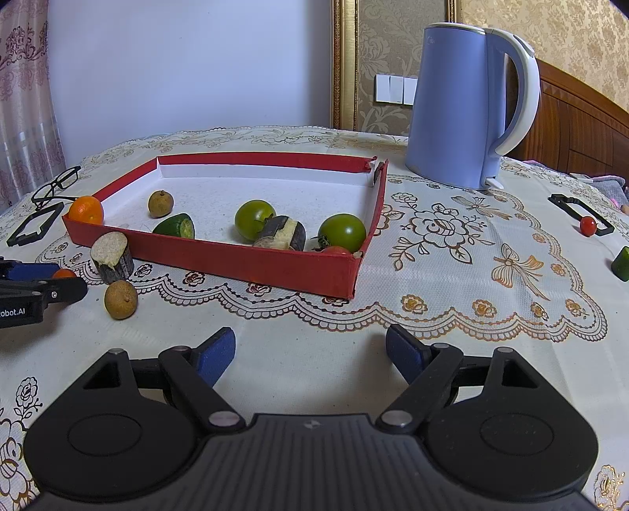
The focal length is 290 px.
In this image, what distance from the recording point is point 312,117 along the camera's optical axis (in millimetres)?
894

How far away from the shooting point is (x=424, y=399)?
0.062 m

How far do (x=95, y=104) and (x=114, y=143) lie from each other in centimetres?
20.1

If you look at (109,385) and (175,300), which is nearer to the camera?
(109,385)

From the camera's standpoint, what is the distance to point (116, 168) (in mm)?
475

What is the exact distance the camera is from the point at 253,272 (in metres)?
0.191

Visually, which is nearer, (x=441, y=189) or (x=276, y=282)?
(x=276, y=282)

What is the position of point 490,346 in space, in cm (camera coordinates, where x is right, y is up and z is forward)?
(10.8, -5.1, 14.9)

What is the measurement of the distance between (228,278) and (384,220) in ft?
0.503

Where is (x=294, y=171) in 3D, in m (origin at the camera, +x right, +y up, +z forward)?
(-0.020, 0.107, 0.333)

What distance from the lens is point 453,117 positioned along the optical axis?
0.308m

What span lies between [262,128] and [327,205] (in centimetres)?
44.9

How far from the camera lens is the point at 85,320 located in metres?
0.165

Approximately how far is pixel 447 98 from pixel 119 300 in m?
0.401

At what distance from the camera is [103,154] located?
595mm

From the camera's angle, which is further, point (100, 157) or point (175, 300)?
point (100, 157)

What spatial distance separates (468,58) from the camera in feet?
0.848

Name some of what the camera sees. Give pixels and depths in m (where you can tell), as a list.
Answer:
- tray (276, 267): 0.183 m
- small red tomato (588, 226)
- blue kettle (468, 106): 0.292 m
